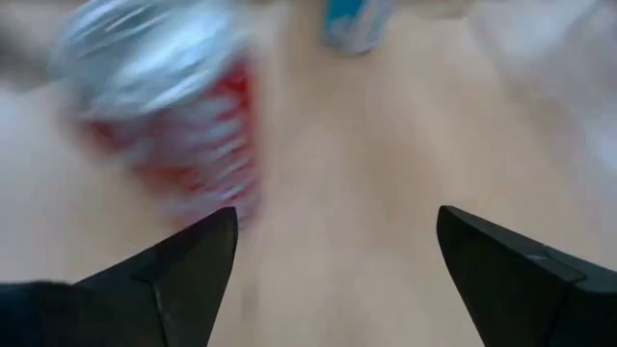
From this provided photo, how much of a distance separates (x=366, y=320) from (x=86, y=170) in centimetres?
20.1

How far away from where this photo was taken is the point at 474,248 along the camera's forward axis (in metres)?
0.086

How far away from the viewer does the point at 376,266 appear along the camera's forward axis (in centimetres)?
19.5

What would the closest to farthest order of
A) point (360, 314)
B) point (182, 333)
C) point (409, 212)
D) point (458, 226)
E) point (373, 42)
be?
point (182, 333)
point (458, 226)
point (360, 314)
point (409, 212)
point (373, 42)

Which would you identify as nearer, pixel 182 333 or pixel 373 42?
pixel 182 333

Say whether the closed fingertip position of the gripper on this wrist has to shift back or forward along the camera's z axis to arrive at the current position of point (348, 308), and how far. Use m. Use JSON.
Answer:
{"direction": "forward", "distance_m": 0.073}

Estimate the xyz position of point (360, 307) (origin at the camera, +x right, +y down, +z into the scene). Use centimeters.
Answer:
(3.1, 7.9, 18.3)

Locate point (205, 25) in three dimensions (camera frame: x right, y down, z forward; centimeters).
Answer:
(-3.3, -4.8, 10.2)

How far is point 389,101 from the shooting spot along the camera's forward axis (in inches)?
10.23

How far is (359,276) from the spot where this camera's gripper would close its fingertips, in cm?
9.6

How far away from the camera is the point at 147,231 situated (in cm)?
19.0

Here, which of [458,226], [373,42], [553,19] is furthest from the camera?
[553,19]

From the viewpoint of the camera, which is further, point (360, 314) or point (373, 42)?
point (373, 42)

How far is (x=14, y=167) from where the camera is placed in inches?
7.89

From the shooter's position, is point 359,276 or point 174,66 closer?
point 174,66

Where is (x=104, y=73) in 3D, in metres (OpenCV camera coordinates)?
(-0.061, -0.030, 0.093)

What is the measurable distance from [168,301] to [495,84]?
0.315m

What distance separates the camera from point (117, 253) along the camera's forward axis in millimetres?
182

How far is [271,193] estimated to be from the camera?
211 mm

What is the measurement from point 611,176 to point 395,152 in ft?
0.581

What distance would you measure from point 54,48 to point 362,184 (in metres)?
0.266

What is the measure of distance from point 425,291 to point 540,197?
122mm

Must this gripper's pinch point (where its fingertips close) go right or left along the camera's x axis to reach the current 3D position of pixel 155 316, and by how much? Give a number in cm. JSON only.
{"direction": "left", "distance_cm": 4.0}

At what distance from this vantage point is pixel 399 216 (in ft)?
0.698

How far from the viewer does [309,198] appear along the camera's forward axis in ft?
0.695

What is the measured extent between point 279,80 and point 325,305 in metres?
0.174

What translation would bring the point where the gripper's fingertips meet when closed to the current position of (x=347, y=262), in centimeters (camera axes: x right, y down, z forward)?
(1.5, 3.7, 8.5)
